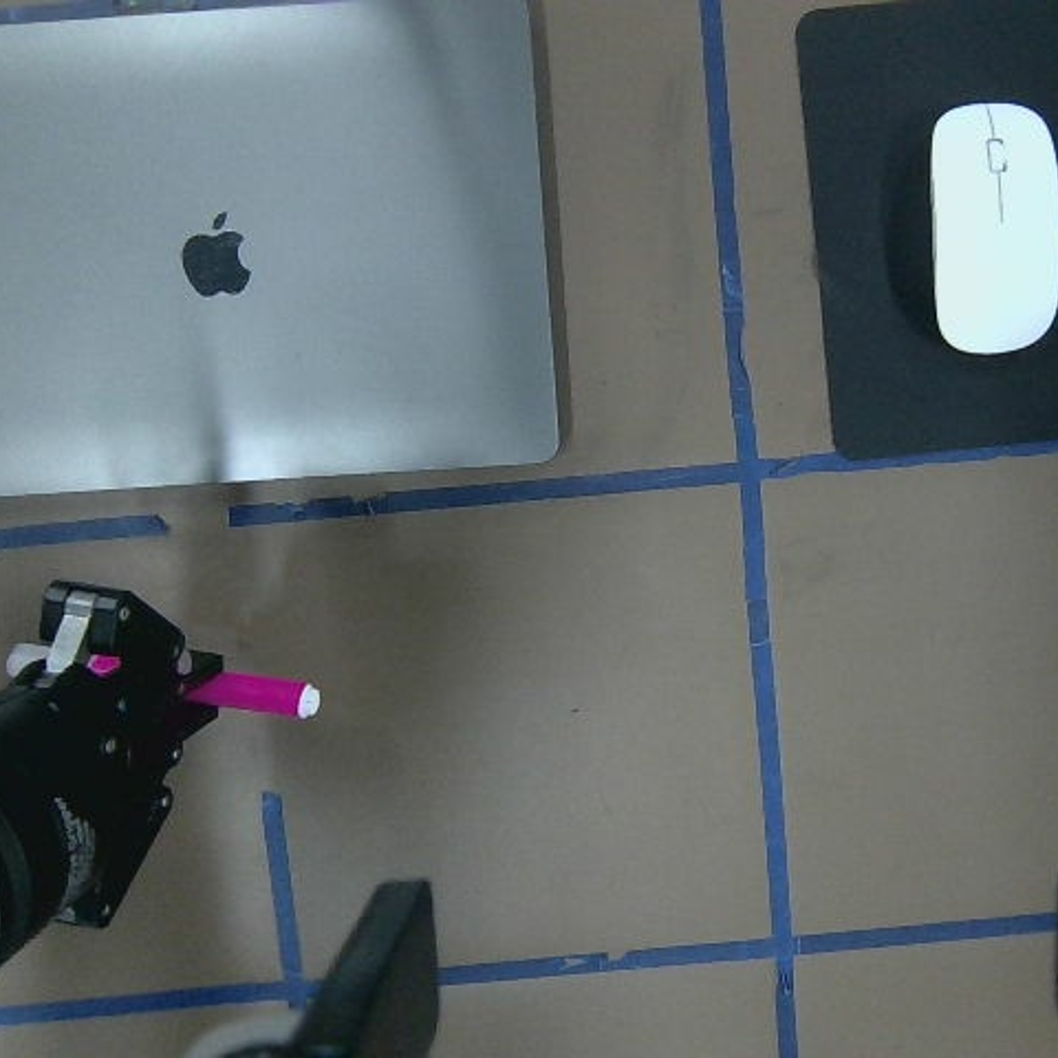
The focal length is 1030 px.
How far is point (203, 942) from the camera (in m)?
0.51
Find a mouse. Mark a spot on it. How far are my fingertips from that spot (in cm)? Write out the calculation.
Where the fingertips would meet: pixel (738, 898), depth: about 16.0 cm
Mouse: pixel (995, 170), depth: about 45.9 cm
Ahead = object depth - fingertip depth = 45.9 - 16.0 = 29.9 cm
Right of the fingertips: about 13.7 cm
Down from the fingertips: about -21.8 cm
Total distance = sqrt(ahead^2 + right^2 + down^2) = sqrt(29.9^2 + 13.7^2 + (-21.8)^2) = 39.5 cm
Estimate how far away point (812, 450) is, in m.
0.49
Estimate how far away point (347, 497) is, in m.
0.49
